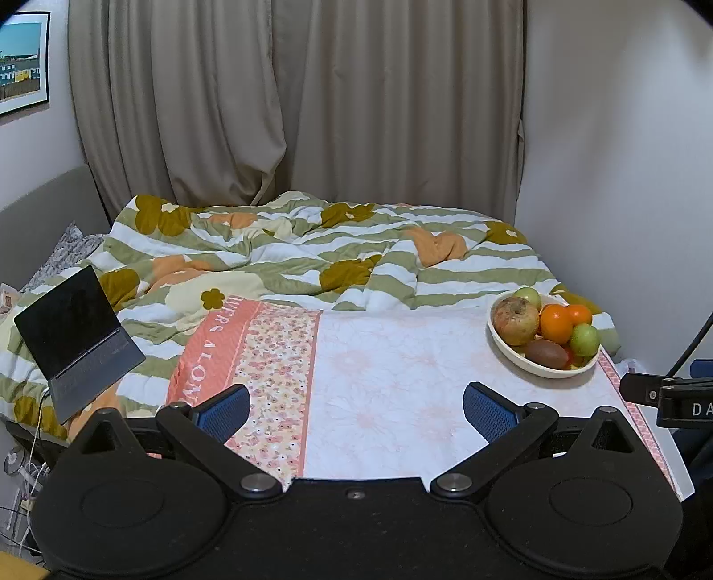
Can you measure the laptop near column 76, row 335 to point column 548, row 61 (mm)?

1920 millimetres

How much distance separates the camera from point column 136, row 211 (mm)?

1004 millimetres

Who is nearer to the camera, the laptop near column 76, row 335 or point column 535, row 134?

The laptop near column 76, row 335

